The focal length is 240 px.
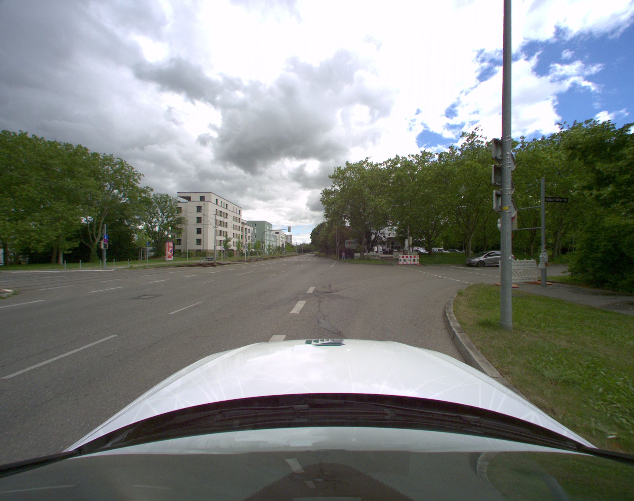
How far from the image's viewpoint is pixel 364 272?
16.9 m

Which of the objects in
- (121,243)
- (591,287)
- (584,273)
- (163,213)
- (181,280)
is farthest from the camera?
(163,213)

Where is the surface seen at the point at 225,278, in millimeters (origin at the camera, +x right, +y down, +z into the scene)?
(-5667, 1744, 13986)

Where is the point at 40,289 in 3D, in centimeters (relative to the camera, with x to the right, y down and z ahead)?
(-1326, 189, 1118)

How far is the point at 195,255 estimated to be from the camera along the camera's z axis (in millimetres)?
57622

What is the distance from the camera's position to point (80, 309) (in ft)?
22.0

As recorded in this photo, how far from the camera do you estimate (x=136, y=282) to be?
1284cm

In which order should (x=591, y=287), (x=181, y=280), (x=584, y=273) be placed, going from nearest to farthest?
(x=591, y=287) < (x=584, y=273) < (x=181, y=280)

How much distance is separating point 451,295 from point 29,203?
44219mm

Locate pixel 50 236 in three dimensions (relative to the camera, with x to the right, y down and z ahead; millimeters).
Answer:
(-31942, -1472, 27905)

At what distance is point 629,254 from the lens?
8195 millimetres

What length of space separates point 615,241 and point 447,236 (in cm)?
5123

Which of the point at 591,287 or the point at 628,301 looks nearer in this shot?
the point at 628,301

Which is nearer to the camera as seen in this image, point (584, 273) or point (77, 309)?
point (77, 309)

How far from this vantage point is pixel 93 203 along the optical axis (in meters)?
37.9

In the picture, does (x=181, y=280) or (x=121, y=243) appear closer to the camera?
(x=181, y=280)

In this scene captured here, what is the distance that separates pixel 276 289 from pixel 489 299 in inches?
280

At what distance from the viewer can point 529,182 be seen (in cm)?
2405

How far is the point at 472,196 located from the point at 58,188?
49927 mm

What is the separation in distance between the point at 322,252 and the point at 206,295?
69316 mm

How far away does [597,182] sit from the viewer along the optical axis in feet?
31.4

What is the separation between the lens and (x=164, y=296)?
335 inches

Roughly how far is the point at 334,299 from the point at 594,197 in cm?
1253
